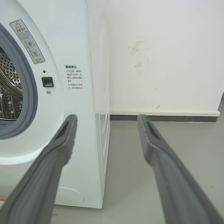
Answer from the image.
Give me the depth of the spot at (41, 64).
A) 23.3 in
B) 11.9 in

B) 11.9 in

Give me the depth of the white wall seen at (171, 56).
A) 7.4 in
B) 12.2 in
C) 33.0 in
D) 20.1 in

C) 33.0 in

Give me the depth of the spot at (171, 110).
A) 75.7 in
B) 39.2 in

B) 39.2 in

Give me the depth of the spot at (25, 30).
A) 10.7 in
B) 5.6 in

A) 10.7 in

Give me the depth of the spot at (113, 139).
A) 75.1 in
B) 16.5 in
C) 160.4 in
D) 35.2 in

D) 35.2 in

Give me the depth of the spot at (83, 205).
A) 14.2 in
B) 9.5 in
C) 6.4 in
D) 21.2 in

D) 21.2 in

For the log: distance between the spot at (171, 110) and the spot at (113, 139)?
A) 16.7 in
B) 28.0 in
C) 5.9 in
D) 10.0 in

A) 16.7 in

